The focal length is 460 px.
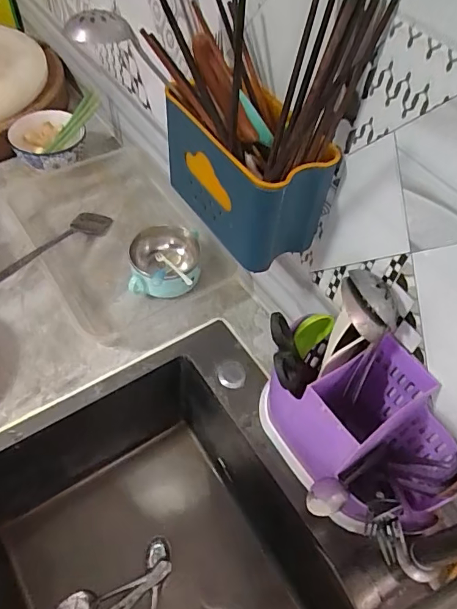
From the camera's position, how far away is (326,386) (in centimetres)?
48.2

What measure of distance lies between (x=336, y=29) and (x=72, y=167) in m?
0.619

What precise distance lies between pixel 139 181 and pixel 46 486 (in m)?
0.553

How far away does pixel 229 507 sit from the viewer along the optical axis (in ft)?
2.637

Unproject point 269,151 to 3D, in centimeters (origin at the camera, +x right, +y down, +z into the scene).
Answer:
(4.0, -14.9, 44.9)

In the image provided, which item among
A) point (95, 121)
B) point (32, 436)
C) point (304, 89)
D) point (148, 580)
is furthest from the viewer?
point (95, 121)

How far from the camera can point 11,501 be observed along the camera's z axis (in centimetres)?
64.9

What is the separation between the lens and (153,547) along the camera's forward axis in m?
0.682

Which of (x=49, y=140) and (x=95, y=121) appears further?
(x=95, y=121)

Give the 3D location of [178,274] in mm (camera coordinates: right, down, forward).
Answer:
(-74, -44, 683)

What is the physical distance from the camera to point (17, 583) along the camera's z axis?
2.073 ft

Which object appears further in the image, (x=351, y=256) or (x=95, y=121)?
(x=95, y=121)

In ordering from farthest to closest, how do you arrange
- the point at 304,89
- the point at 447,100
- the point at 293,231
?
the point at 293,231, the point at 304,89, the point at 447,100

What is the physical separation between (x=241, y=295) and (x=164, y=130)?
1.033ft

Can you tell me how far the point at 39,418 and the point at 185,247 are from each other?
1.078 ft

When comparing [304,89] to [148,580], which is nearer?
[304,89]

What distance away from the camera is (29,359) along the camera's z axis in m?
0.642

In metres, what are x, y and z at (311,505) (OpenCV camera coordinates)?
(0.081, 0.197, 0.454)

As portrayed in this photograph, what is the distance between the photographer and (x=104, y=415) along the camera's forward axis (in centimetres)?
65.1

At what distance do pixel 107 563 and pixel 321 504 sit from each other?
1.914 ft

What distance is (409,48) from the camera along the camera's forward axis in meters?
0.347

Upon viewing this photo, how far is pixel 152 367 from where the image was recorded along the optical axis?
2.145 ft

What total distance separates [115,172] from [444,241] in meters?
0.698
